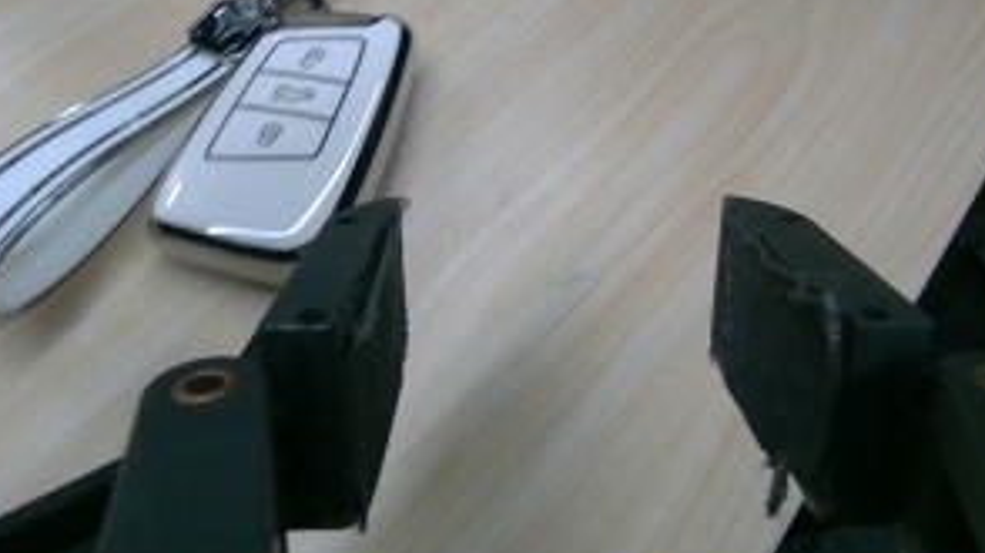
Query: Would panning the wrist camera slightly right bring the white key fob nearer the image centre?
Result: no
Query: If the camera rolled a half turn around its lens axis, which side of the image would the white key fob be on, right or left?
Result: right
